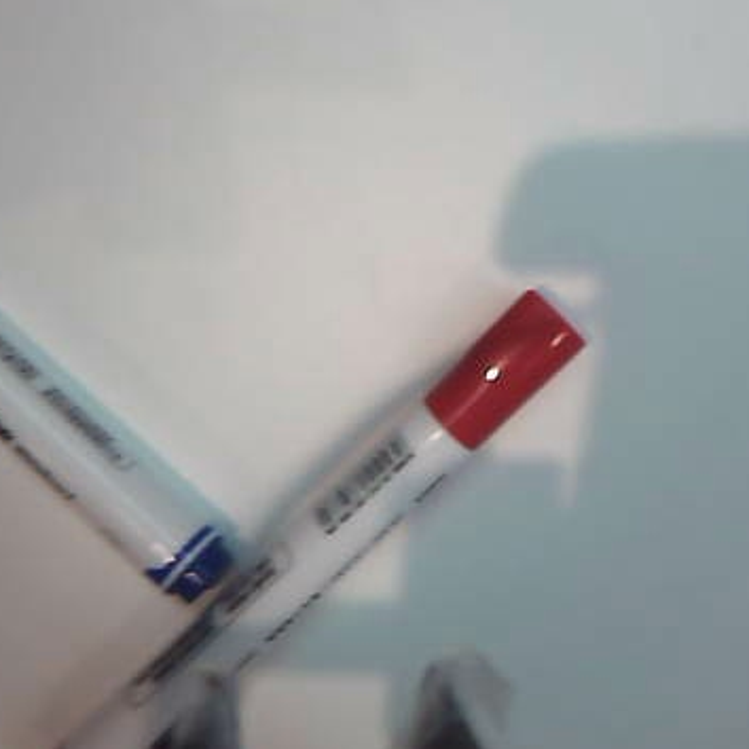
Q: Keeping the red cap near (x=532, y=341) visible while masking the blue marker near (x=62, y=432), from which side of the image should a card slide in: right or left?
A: left
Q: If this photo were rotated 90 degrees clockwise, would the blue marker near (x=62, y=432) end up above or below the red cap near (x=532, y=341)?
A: above
